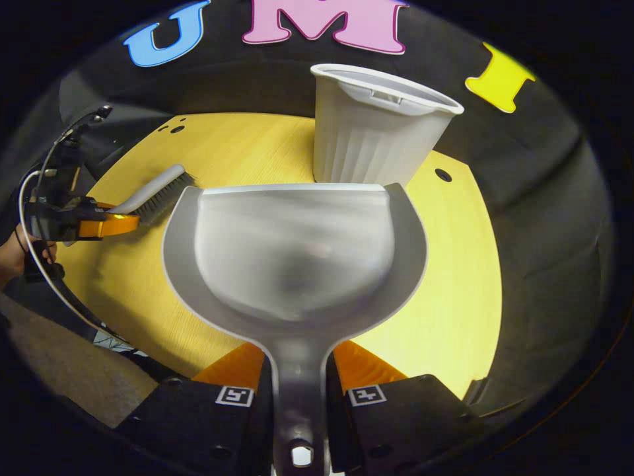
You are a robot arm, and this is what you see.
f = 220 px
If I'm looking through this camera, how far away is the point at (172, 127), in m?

About 0.507m.

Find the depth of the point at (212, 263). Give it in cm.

About 14.9cm.

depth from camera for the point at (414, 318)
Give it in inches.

About 10.8in.

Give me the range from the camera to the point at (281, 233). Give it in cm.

About 16.7cm.

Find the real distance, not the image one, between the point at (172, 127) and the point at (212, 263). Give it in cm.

About 71.1cm.

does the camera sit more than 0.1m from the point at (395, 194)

Yes.

